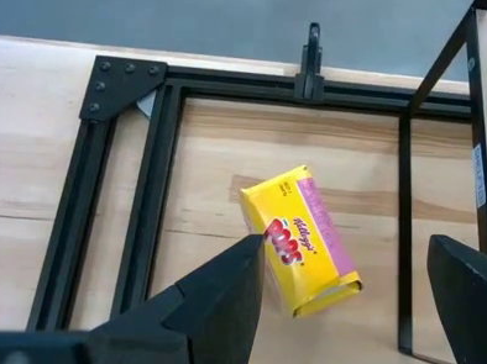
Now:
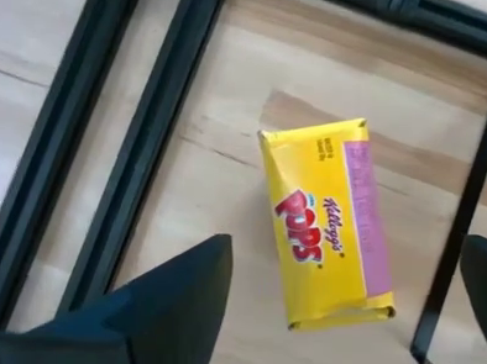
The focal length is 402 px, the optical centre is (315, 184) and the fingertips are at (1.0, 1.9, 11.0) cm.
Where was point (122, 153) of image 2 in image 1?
[125, 253]
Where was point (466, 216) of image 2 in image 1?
[407, 231]
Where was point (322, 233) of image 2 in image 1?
[298, 242]
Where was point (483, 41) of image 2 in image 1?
[378, 104]
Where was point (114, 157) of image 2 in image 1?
[118, 258]
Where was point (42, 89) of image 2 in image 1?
[48, 222]
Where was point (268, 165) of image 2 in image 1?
[249, 210]
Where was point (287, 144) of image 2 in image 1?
[259, 192]
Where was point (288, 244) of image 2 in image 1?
[277, 256]
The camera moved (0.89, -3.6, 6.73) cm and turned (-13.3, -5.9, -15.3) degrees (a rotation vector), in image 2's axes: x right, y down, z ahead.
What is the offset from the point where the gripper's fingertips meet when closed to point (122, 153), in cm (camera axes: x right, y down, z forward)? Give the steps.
Same point in image 1: (125, 253)
Lens distortion: small
Corrected for the turn = (125, 253) rotated by (13.3, 5.9, 15.3) degrees = (174, 114)
Shift in x = 174 − 122 = 52 px
Pixels from centre = 174 − 315 = -141 px
Depth = (focal length × move right − pixels from centre × move ahead) / shift = (402 × 0.89 − (-141) × 6.73) / 52 = (357.78 − (-948.93)) / 52 = 1306.71 / 52 = 25.1 cm
Right of the camera = (x − centre x) × depth / focal length = (122 − 315) × 25.1 / 402 = -12.1 cm
Down from the camera = (y − centre y) × depth / focal length = (153 − 184) × 25.1 / 402 = -1.9 cm
From the fingertips = (right, down, depth) − fingertips = (-12.1, -1.9, 25.1) − (1.0, 1.9, 11.0) = (-13.1, -3.8, 14.1) cm
Would the fingertips close on that exact spot? no
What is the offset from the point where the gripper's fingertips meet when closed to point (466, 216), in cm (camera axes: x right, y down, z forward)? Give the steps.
Same point in image 1: (407, 231)
Lens distortion: small
Corrected for the turn = (407, 231) rotated by (13.3, 5.9, 15.3) degrees = (447, 167)
Shift in y = 167 − 216 = -49 px
Pixels from centre = 167 − 184 = -17 px
Depth = (focal length × move down − pixels from centre × move ahead) / shift = (402 × (-3.6) − (-17) × 6.73) / (-49) = (-1447.2 − (-114.41)) / (-49) = -1332.79 / (-49) = 27.2 cm
Right of the camera = (x − centre x) × depth / focal length = (466 − 315) × 27.2 / 402 = 10.2 cm
Down from the camera = (y − centre y) × depth / focal length = (216 − 184) × 27.2 / 402 = 2.2 cm
From the fingertips = (right, down, depth) − fingertips = (10.2, 2.2, 27.2) − (1.0, 1.9, 11.0) = (9.2, 0.3, 16.2) cm
Would the fingertips close on that exact spot? no
